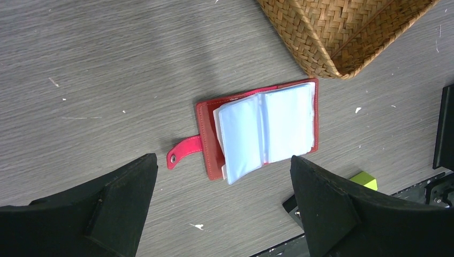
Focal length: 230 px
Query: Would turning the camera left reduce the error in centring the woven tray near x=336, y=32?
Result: no
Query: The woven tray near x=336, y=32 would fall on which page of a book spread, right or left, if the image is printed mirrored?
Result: left
